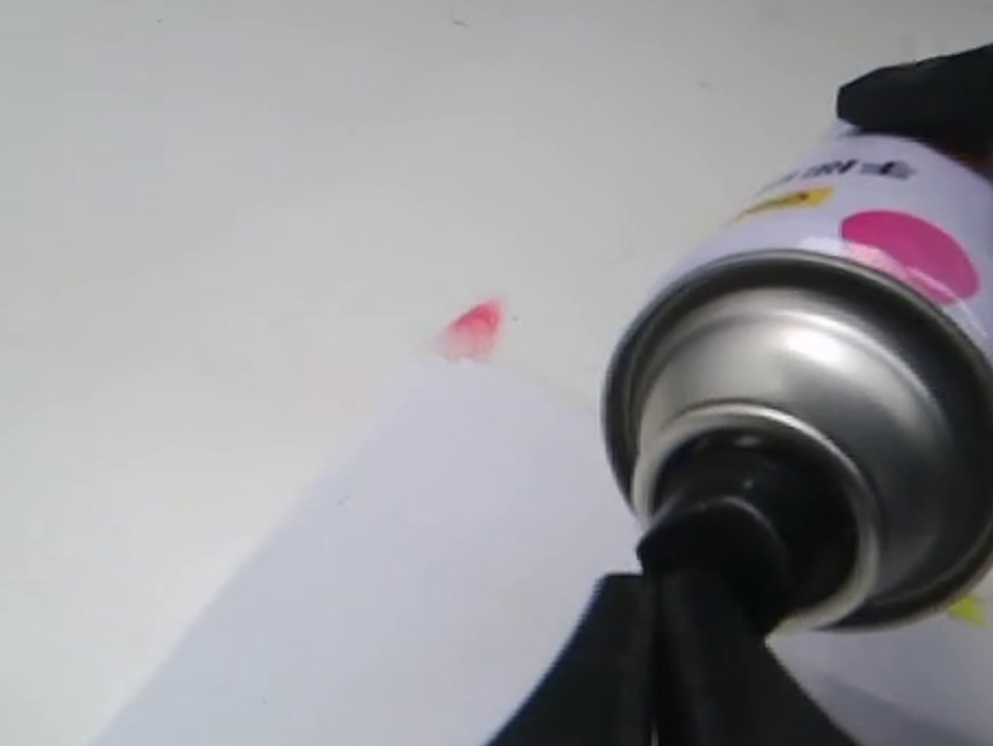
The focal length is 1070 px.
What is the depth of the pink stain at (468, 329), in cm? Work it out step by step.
True span: about 1.6 cm
Endpoints: (445, 329), (501, 329)
Span in the image = 501 - 445 = 56 px
Depth = focal length * true span / span in the image = 1070 * 1.6 / 56 = 30.6 cm
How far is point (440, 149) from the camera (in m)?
0.360
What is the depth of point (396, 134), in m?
0.360
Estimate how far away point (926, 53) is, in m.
0.486
